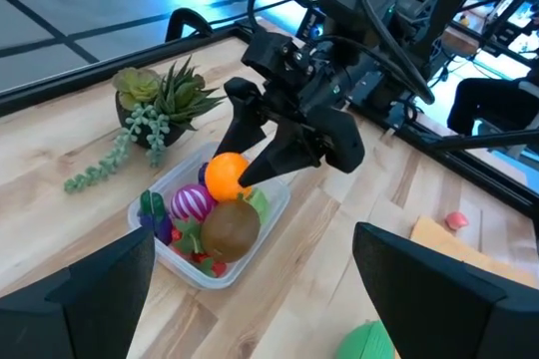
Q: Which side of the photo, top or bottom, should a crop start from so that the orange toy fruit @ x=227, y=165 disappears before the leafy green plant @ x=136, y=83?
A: Bottom.
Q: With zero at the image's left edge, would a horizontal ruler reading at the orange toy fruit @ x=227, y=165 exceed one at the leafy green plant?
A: Yes.
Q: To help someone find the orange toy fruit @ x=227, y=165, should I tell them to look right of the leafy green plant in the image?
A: Yes.
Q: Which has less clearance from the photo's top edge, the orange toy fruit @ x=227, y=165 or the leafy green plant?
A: The leafy green plant.
